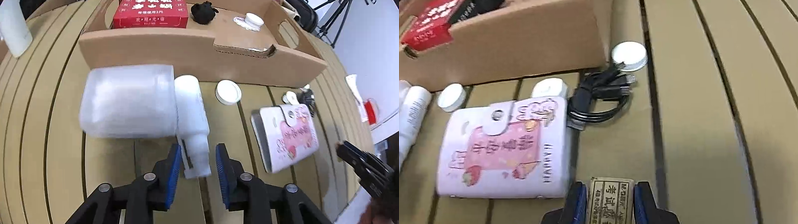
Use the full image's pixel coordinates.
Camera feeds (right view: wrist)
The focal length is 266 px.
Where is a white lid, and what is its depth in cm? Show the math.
Position in the image: (630, 54)
Edges: (611, 57), (646, 57)
Span in pixels = 646 - 611 = 35 px
Real span: about 2.9 cm
Distance = focal length * real span / span in pixels = 266 * 2.9 / 35 = 22.0 cm
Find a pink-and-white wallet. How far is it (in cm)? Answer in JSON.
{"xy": [503, 147], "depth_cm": 17.4}
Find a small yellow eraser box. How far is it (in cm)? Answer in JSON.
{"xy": [608, 210], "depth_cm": 11.6}
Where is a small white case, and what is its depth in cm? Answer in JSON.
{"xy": [550, 89], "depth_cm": 20.7}
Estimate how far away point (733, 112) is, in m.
0.183
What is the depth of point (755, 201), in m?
0.141
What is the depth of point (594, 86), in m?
0.199
